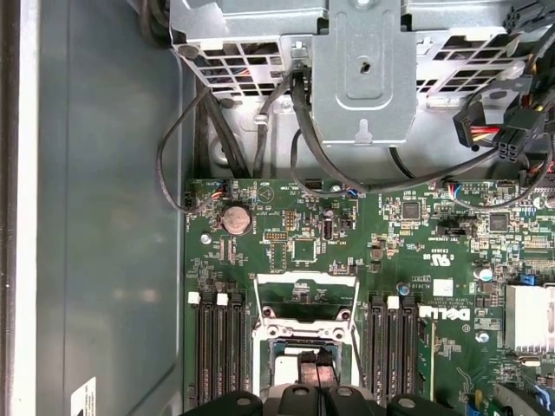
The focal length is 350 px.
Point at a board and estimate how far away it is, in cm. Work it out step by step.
Position in the image: (394, 240)
Opposite edges: (186, 292), (504, 299)
Span in the image = sqrt((504 - 186)^2 + (299 - 292)^2) = 318 px
Physical span: about 21.7 cm
Distance = focal length * physical span / span in the image = 350 * 21.7 / 318 = 23.9 cm
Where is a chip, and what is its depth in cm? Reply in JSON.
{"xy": [411, 208], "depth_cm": 23.6}
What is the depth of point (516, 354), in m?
0.23
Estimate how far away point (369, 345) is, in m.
0.24
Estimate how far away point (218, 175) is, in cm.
26.8
